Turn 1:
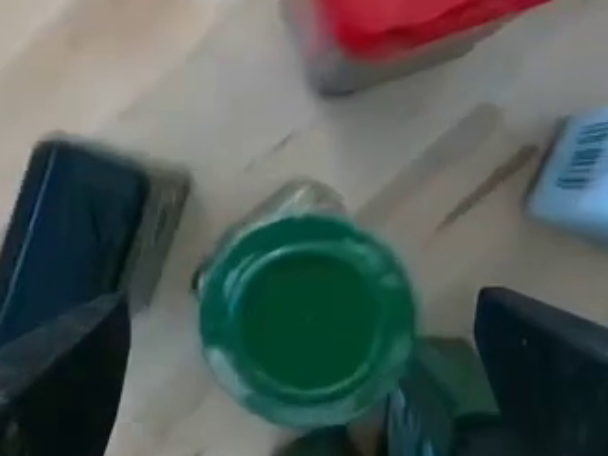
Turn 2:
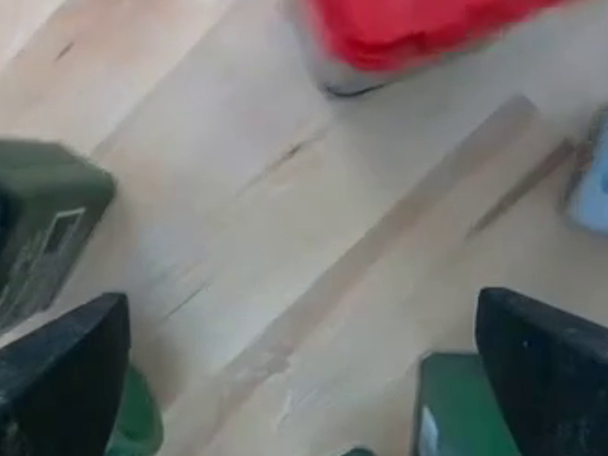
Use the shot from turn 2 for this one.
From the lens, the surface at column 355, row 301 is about 213 millimetres away.
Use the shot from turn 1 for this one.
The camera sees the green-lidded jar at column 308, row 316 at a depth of 125 millimetres.
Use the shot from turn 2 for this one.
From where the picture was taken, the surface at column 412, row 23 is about 122 millimetres away.
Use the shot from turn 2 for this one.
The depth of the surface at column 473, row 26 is 123 millimetres.
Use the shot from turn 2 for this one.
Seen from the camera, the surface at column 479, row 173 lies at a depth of 207 millimetres.
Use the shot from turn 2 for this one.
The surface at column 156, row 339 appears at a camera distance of 214 millimetres.
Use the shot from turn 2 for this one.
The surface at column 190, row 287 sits 211 millimetres from the camera.
